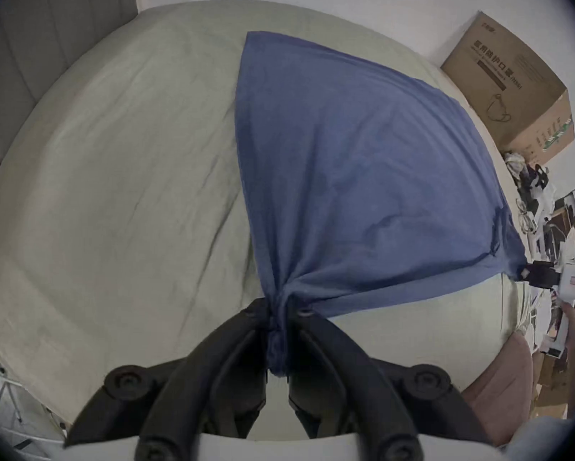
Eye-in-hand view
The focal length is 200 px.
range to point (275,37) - 26.7 centimeters
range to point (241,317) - 8.8 centimeters
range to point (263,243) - 15.9 centimeters
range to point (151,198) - 15.4 centimeters
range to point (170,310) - 13.4 centimeters
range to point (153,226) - 14.8 centimeters
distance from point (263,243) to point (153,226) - 9.6 centimeters
